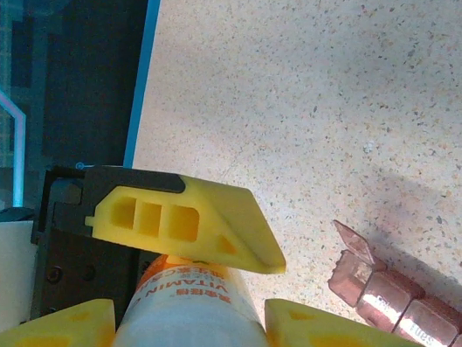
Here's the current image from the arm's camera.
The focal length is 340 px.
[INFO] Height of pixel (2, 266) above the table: 25.6 centimeters
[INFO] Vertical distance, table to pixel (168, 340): 22.9 centimeters
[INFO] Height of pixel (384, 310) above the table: 2.4 centimeters
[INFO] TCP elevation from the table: 21.3 centimeters
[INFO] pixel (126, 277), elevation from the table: 20.6 centimeters
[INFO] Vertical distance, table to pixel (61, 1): 14.9 centimeters
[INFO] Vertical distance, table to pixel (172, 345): 22.9 centimeters
